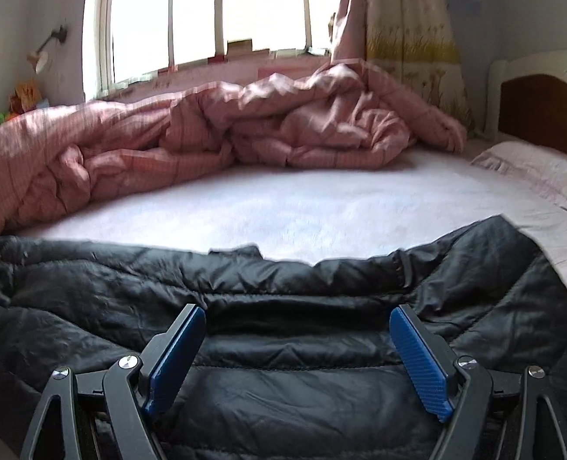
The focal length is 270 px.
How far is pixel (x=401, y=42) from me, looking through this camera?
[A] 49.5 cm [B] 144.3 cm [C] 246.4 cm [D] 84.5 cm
[D]

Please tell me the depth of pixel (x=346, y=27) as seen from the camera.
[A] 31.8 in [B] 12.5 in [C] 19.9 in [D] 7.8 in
[A]

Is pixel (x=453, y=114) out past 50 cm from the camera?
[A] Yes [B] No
[A]

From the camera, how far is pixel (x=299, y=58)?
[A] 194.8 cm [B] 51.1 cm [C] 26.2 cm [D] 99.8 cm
[D]

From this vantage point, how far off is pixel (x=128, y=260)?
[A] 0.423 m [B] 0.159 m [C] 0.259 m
[B]

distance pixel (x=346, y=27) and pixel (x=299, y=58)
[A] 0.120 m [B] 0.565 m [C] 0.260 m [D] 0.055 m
[C]

